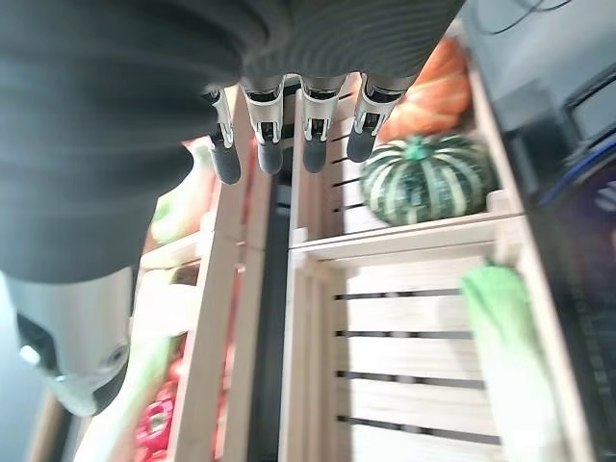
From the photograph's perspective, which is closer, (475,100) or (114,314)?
(114,314)

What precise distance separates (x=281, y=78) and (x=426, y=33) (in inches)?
2.56

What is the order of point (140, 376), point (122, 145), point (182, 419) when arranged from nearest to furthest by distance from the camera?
point (122, 145) < point (182, 419) < point (140, 376)

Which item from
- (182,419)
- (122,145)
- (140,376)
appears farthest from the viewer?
(140,376)

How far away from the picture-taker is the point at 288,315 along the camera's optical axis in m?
0.560

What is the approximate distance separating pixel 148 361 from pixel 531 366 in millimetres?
613

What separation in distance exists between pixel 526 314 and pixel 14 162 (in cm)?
56.5

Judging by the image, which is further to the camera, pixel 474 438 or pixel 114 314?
pixel 474 438

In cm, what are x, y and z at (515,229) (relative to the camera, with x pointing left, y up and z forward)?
(-32.0, 2.7, 44.6)

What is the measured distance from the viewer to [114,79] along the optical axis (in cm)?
4.4

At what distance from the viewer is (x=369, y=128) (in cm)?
15.7

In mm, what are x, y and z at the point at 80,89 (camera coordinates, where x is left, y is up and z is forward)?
(29, 22, 42)

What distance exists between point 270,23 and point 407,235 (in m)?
0.486

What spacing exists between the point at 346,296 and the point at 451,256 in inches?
9.12

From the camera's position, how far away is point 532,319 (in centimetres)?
44.3

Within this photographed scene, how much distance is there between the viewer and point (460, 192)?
1.606ft

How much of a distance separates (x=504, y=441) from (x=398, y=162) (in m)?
0.454

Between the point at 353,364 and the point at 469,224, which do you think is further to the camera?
the point at 353,364

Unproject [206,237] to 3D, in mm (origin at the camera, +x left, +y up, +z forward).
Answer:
(156, 19, 548)

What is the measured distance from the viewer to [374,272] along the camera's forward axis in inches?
26.19

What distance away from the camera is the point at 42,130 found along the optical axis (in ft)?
0.142

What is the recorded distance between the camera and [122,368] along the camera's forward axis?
0.073 meters

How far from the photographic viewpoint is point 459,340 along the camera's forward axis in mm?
545
